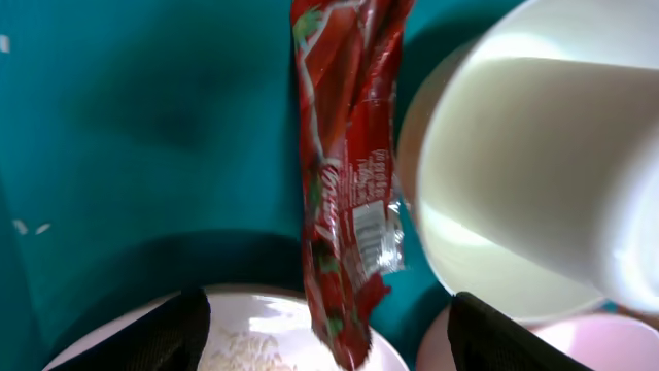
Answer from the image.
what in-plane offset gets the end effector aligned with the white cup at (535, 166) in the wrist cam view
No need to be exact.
Right: 54 mm, then up: 39 mm
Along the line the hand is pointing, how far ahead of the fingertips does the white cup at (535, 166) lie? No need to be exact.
About 8 mm
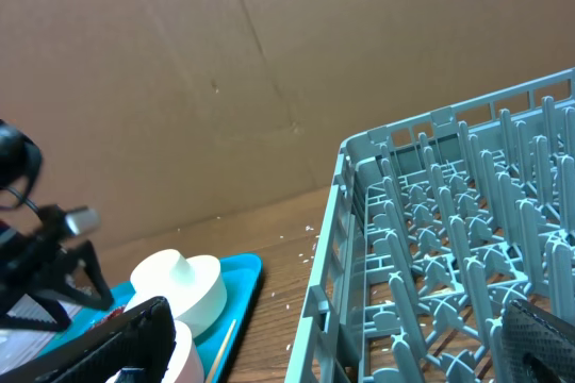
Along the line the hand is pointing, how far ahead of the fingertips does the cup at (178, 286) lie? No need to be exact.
About 230 mm
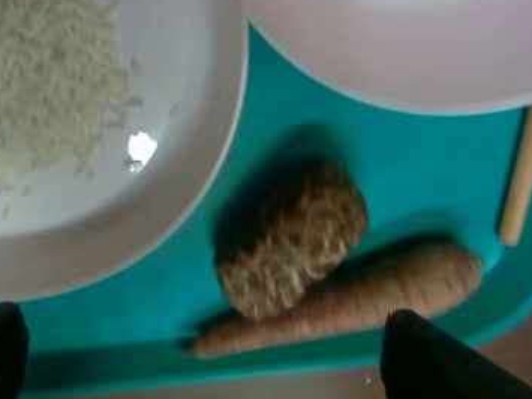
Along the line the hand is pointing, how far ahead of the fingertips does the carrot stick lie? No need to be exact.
About 75 mm
